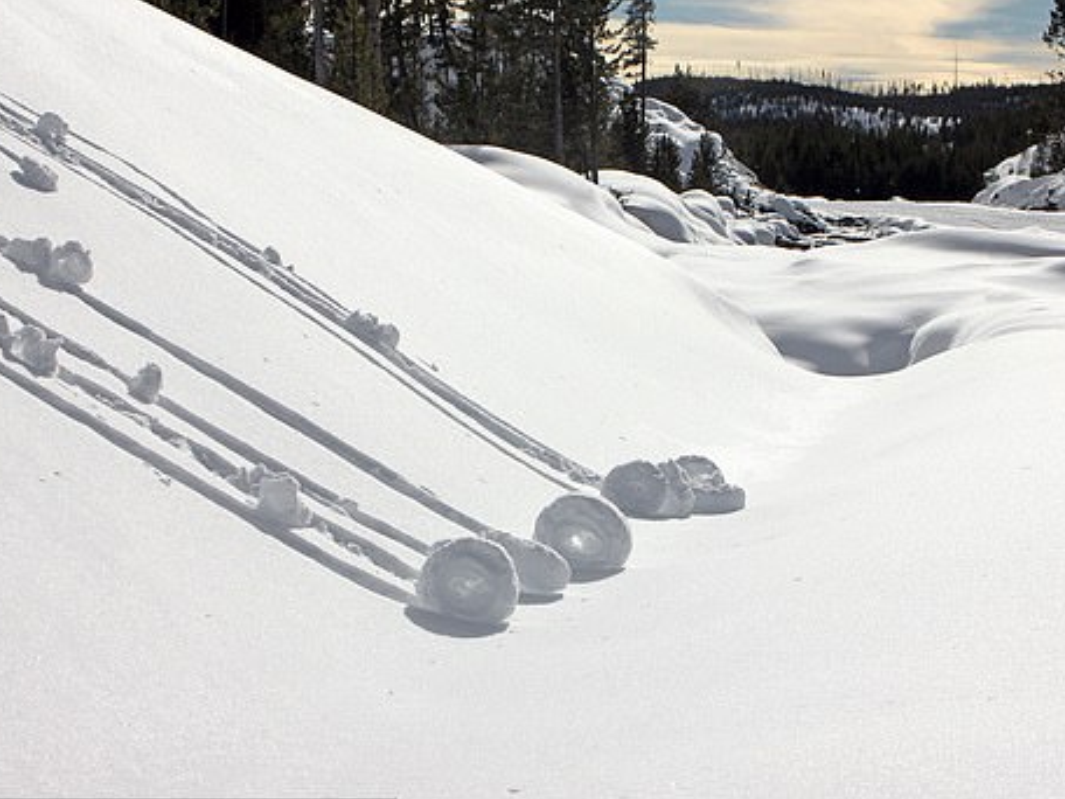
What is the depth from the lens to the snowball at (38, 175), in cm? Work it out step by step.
Edges: (12, 171), (58, 187)
Physical size across the view ≈ 19.3 cm
Apparent size = sqrt((58 - 12)^2 + (187 - 171)^2) = 49 px
Focal length ≈ 1160 px
Distance = focal length * physical size / apparent size = 1160 * 19.3 / 49 = 456.9 cm
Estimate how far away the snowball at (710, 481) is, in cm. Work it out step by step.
Edges: (673, 459), (745, 506)
Physical size across the view ≈ 37.7 cm
Apparent size = sqrt((745 - 673)^2 + (506 - 459)^2) = 86 px
Distance = focal length * physical size / apparent size = 1160 * 37.7 / 86 = 508.5 cm
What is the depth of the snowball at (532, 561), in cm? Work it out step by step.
Edges: (486, 533), (567, 588)
Physical size across the view ≈ 31.9 cm
Apparent size = sqrt((567 - 486)^2 + (588 - 533)^2) = 98 px
Distance = focal length * physical size / apparent size = 1160 * 31.9 / 98 = 377.6 cm
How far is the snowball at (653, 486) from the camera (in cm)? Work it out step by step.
Edges: (600, 490), (689, 490)
Physical size across the view ≈ 38.0 cm
Apparent size = 689 - 600 = 89 px
Distance = focal length * physical size / apparent size = 1160 * 38.0 / 89 = 495.3 cm
